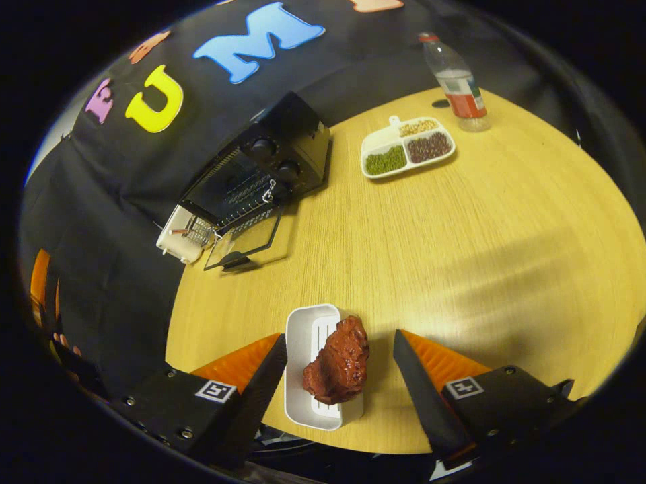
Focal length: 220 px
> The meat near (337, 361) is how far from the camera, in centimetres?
roughly 13.0cm
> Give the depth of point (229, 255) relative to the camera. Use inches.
roughly 15.9in
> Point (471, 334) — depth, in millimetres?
roughly 135mm
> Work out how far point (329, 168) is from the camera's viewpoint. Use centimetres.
roughly 42.7cm
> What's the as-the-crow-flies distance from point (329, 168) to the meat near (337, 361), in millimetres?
roughly 401mm
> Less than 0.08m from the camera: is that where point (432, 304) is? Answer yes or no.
no
